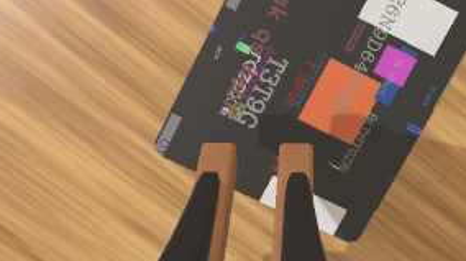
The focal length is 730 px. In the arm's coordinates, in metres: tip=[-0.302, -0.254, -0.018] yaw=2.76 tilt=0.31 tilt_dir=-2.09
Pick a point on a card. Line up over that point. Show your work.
Card: at (347, 20)
Where the gripper would land: (260, 128)
Error right in the picture ≈ 0.019 m
Error up in the picture ≈ 0.025 m
Picture right, in the arm's axes = (cos(yaw), sin(yaw)) = (cos(2.76), sin(2.76)) = (-0.928, 0.372)
Picture up, in the arm's axes = (-sin(yaw), cos(yaw)) = (-0.372, -0.928)
Move = error right * picture right + error up * picture up = 0.019 * (-0.928, 0.372) + 0.025 * (-0.372, -0.928) = (-0.027, -0.016) m
Goal = tip + move = (-0.302, -0.254) + (-0.027, -0.016) = (-0.329, -0.270) m
Length of the move = sqrt((-0.027)^2 + (-0.016)^2) = 0.031 m
Lined up to begin with (within 0.02 m)? 0.031 >= 0.02, so no
